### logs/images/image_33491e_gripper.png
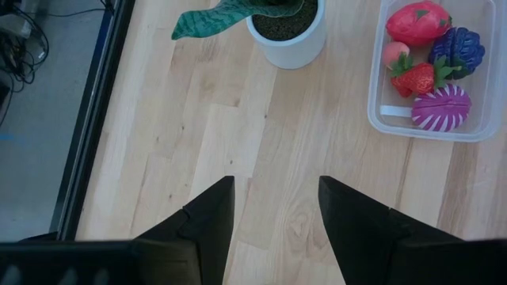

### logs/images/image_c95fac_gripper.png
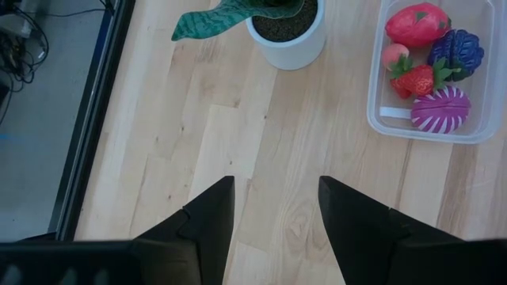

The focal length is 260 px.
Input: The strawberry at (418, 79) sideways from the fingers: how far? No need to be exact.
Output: Maybe 7 inches right.
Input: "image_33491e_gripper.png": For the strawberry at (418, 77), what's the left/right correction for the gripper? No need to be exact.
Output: 7 inches right, approximately.
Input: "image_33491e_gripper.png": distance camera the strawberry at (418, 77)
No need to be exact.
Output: Its depth is about 11 inches.
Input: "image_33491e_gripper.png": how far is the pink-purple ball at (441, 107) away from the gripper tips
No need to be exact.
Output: 10 inches away.
